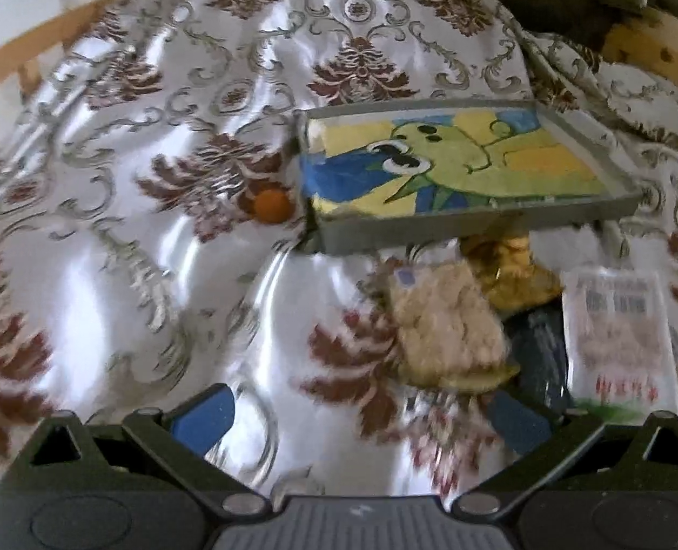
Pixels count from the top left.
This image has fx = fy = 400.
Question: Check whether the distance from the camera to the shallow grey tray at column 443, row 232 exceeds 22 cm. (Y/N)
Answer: Y

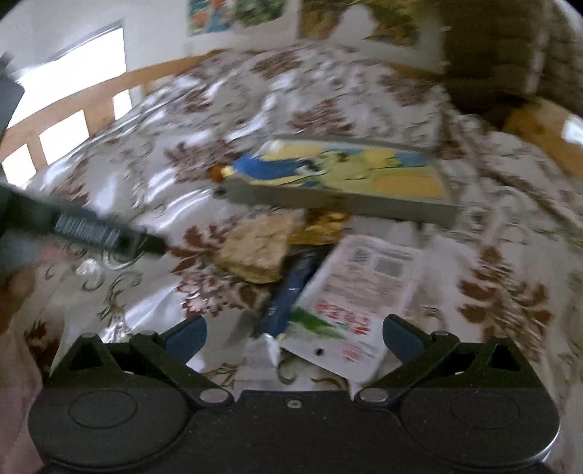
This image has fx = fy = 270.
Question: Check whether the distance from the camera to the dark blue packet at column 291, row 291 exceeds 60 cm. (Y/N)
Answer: N

